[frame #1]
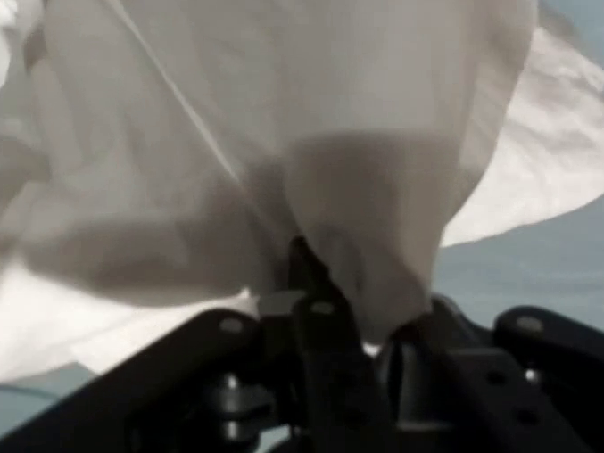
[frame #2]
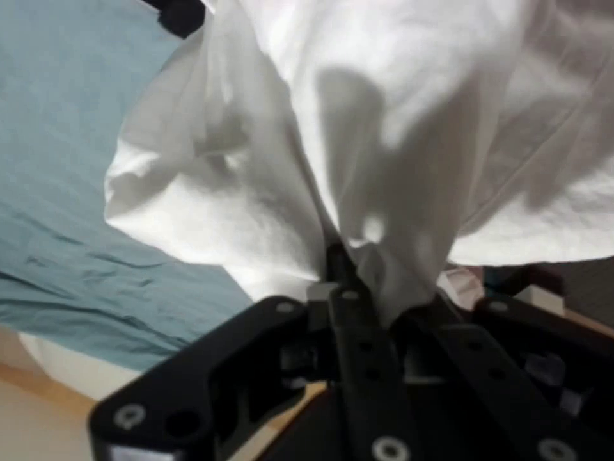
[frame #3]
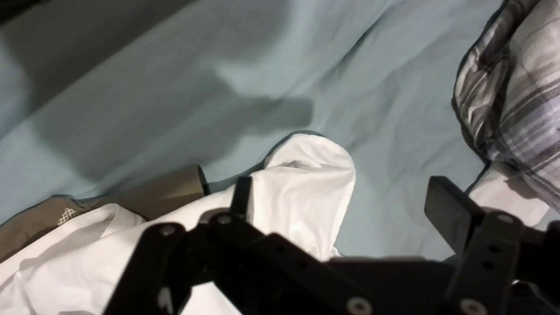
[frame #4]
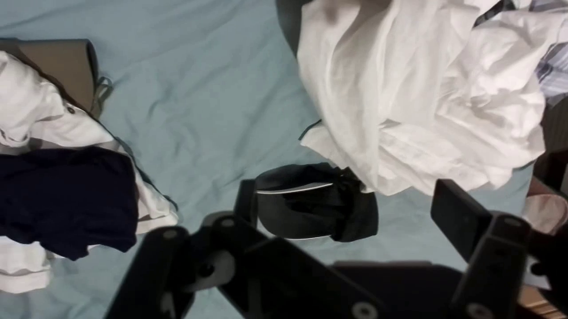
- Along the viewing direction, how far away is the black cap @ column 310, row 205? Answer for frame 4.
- 0.571 m
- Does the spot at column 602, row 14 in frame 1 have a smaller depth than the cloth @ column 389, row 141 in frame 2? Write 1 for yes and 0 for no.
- 0
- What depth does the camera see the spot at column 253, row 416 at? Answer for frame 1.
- 0.125 m
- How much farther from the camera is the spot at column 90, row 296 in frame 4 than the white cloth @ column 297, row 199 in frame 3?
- 0.360 m
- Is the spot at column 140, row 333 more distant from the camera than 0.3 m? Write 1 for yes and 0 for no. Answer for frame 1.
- 0
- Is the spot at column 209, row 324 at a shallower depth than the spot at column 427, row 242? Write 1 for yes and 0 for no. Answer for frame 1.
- 1
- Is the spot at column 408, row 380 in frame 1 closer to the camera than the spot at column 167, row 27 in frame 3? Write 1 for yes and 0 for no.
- 1
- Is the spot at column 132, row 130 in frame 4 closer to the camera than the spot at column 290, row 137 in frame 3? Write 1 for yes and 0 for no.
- 0
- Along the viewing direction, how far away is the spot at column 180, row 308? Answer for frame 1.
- 0.165 m
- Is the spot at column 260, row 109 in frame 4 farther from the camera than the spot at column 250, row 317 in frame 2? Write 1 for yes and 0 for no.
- 1
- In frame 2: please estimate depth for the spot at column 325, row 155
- 0.155 m
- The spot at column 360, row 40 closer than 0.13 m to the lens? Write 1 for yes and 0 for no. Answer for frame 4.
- 0
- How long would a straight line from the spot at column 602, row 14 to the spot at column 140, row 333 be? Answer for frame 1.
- 0.548 m
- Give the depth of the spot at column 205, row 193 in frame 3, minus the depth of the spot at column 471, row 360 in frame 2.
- 0.223 m
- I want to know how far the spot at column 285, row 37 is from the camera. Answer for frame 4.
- 0.422 m
